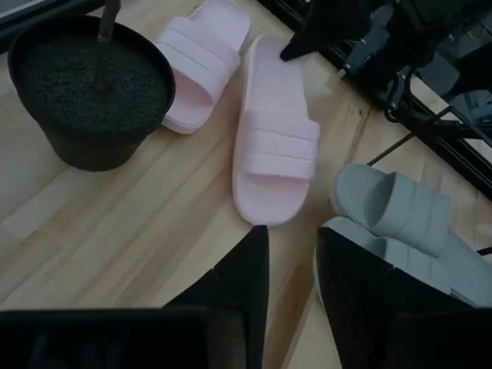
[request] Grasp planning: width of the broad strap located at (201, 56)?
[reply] Around 90 mm across.
